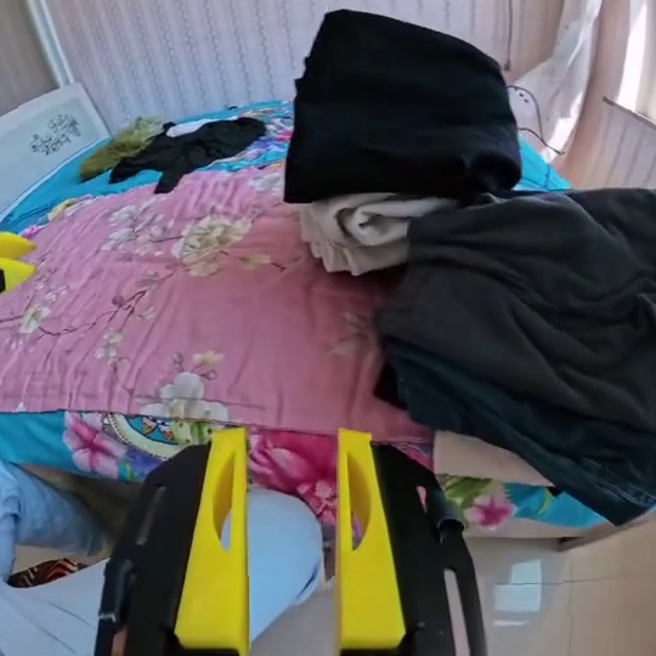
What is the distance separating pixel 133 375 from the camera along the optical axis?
451mm

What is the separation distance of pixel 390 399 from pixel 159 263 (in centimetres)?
54.1

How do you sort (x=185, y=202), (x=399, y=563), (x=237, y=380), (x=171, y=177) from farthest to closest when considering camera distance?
1. (x=171, y=177)
2. (x=185, y=202)
3. (x=237, y=380)
4. (x=399, y=563)

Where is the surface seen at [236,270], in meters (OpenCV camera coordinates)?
(-0.157, -0.106, 0.593)

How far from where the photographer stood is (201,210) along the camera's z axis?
2.614ft

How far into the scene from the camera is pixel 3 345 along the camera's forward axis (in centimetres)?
53.8

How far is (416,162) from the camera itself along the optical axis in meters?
0.355

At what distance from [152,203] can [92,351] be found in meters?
0.549

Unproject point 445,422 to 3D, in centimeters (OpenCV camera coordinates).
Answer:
(12.4, 9.2, 33.8)

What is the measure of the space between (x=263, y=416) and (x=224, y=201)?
61.5 cm

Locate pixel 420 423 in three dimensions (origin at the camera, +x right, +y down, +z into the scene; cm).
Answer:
(10.2, 9.8, 35.2)

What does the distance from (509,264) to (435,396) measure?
6.27 inches

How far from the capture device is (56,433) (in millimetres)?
430

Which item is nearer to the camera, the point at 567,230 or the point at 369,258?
the point at 567,230

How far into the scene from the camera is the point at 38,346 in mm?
520

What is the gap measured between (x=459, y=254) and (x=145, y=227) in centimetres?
74.3

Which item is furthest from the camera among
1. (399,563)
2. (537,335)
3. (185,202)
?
(185,202)

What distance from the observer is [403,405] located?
1.330ft

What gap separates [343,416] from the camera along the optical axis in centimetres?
39.9

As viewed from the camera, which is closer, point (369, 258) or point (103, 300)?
point (369, 258)

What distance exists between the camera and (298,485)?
15.30 inches

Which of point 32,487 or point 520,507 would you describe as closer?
point 520,507

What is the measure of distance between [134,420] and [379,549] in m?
0.455
